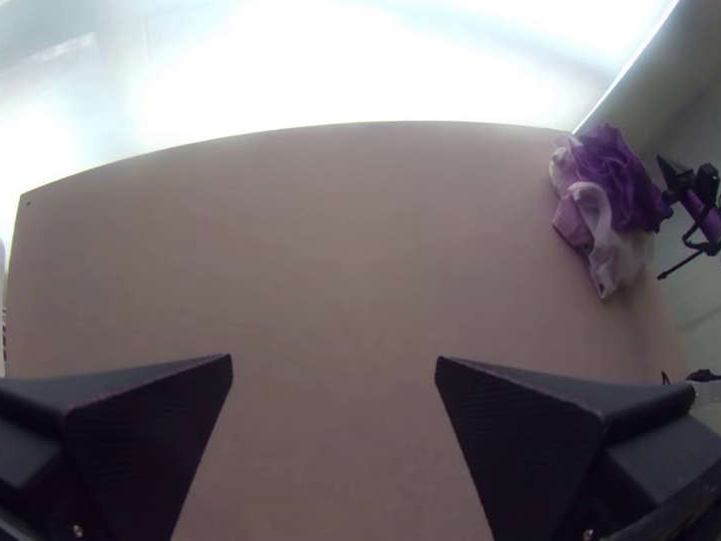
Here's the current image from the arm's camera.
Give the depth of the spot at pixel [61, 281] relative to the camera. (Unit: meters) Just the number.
0.299
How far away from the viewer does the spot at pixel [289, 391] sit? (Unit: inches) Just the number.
13.0
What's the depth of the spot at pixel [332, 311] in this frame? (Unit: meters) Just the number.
0.379
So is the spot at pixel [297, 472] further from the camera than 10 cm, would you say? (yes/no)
Yes
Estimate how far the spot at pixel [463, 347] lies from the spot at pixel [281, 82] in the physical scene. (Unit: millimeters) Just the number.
529
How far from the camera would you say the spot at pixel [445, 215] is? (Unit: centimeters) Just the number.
48.7
